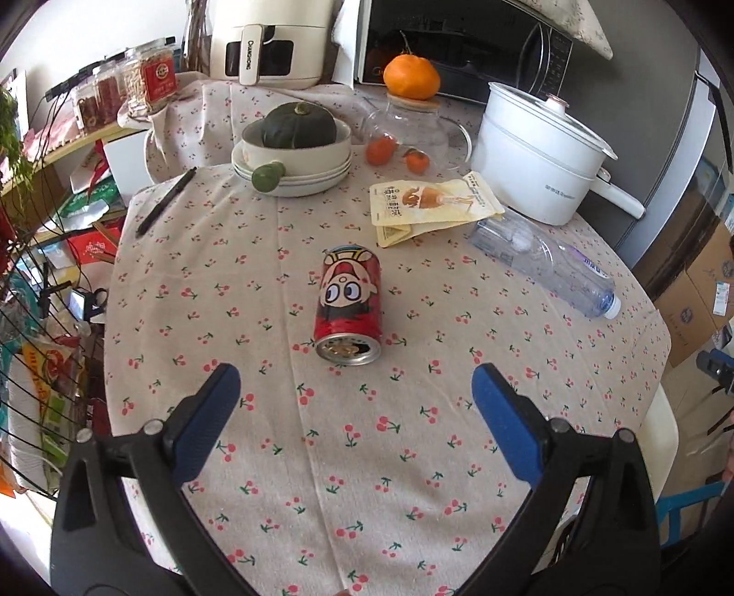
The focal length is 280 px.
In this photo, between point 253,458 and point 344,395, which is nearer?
point 253,458

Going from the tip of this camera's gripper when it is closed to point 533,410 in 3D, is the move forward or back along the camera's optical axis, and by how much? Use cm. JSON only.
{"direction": "back", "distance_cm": 5.9}

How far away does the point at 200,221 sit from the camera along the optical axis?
0.983ft

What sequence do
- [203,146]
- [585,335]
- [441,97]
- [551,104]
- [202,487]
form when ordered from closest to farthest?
1. [202,487]
2. [585,335]
3. [551,104]
4. [203,146]
5. [441,97]

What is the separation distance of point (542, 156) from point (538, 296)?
0.195 meters

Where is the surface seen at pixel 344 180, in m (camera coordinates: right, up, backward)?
(-0.016, 0.154, -0.383)

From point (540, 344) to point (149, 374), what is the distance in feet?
1.208

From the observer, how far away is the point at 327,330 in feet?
0.614

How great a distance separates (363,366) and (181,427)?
6.51 inches

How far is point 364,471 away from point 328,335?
0.325 feet

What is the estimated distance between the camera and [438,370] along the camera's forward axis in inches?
8.73

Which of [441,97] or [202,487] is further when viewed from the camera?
[441,97]

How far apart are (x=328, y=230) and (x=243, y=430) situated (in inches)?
8.88

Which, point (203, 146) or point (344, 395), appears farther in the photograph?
point (203, 146)

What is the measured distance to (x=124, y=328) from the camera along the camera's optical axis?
19.7 centimetres

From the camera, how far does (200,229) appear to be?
0.953 feet

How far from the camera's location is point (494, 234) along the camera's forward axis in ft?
0.950

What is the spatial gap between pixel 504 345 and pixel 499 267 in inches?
4.26

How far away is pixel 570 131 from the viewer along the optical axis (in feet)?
0.793

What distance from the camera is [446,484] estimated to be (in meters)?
0.160

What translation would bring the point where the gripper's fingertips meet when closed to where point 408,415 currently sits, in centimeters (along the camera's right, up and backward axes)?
(4.1, -6.1, -6.4)

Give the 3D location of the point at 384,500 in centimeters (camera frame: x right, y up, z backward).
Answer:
(2.0, -14.3, -14.9)

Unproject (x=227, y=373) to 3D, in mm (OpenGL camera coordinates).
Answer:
(-50, -33, -98)

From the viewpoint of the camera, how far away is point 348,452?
171mm

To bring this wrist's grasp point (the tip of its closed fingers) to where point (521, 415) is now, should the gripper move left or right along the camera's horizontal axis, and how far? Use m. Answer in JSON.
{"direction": "right", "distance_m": 0.052}

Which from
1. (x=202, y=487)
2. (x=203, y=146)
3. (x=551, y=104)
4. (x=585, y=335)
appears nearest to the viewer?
(x=202, y=487)

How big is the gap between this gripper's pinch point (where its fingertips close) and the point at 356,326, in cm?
5.5
